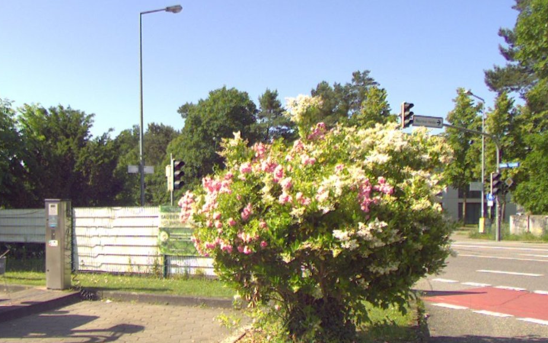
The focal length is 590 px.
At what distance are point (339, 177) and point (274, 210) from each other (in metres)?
0.61

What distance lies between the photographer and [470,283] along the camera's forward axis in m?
11.9

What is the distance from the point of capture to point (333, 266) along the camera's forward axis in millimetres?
5003

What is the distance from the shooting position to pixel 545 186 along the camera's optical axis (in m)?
37.2

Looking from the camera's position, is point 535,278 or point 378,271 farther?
point 535,278

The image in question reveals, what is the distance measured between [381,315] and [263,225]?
359cm

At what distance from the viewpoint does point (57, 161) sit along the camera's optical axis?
56.3 ft

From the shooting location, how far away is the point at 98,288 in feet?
30.1

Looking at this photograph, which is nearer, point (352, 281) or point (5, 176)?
point (352, 281)

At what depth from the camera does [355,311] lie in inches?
257

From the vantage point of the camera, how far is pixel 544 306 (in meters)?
9.61

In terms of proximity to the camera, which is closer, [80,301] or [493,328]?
[493,328]

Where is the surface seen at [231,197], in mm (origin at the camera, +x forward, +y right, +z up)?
(4871, -358, -204)

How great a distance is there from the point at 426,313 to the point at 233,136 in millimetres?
4435

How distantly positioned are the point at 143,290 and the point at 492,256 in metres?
11.5

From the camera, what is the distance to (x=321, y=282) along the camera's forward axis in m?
5.54

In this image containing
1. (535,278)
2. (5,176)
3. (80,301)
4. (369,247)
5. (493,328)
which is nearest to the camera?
(369,247)

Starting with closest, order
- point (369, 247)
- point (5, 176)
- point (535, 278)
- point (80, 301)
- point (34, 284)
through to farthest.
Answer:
point (369, 247)
point (80, 301)
point (34, 284)
point (535, 278)
point (5, 176)

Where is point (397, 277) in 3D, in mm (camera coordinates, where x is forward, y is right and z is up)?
(5230, 1017, -869)

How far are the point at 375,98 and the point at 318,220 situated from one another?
56.1 meters

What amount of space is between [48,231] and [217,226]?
5.25 meters

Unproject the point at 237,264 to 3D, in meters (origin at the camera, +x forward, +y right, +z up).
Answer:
(5.39, -0.34, -0.82)

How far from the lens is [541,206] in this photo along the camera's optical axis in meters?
37.0
